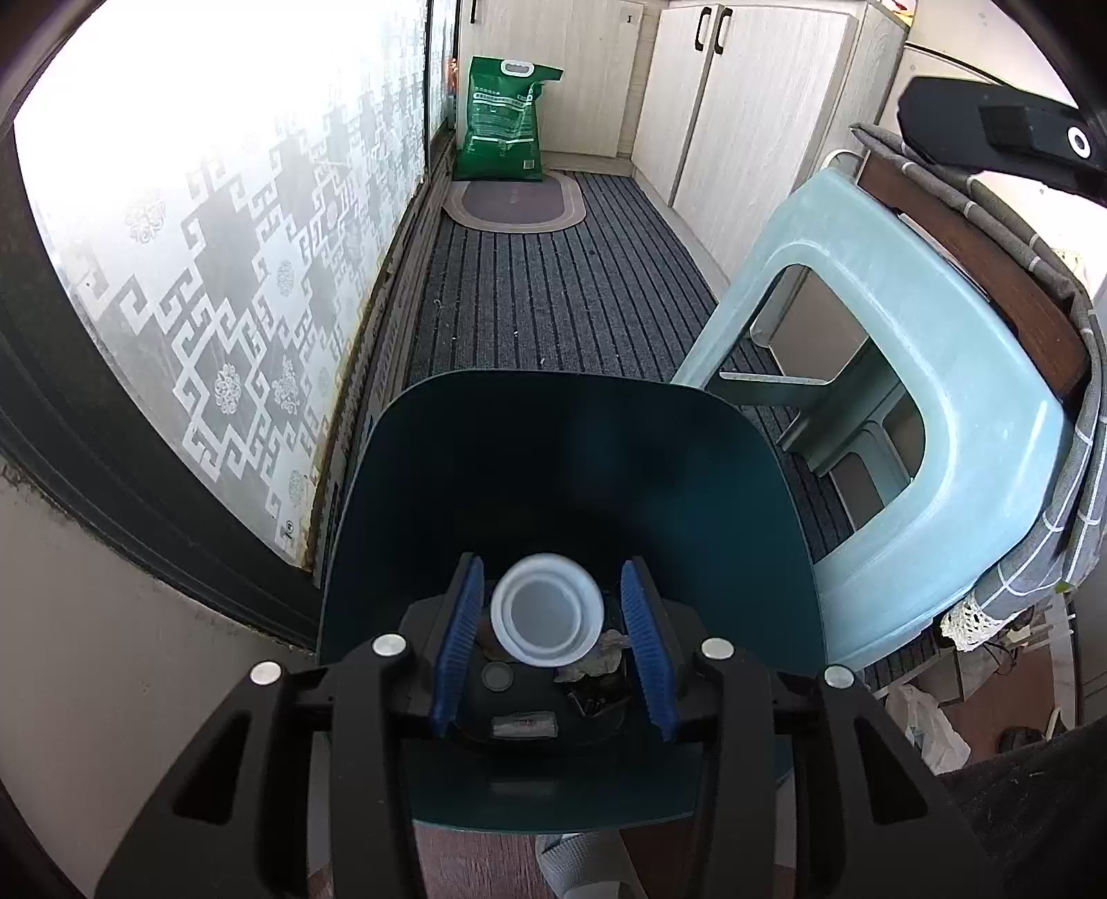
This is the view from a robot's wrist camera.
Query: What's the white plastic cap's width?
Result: 3.3 centimeters wide.
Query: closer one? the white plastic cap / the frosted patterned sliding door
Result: The white plastic cap, it seems.
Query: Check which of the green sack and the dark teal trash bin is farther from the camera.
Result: Probably the green sack.
